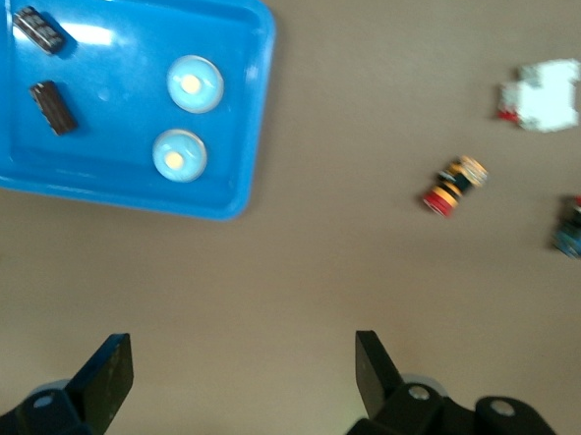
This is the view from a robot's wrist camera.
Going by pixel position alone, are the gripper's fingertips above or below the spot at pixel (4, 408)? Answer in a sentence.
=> The gripper's fingertips appear above the spot at pixel (4, 408) in the 2D image.
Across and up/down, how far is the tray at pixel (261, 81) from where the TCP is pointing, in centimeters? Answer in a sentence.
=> Move the gripper 0.6 cm right and 16.4 cm up.
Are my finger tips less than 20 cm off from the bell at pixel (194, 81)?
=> No.
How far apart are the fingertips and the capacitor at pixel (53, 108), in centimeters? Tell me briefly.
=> Looks like 41.2 cm.
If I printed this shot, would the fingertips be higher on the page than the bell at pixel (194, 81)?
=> No.
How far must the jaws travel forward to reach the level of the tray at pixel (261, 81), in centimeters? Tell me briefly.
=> Roughly 29.6 cm ahead of the tips.
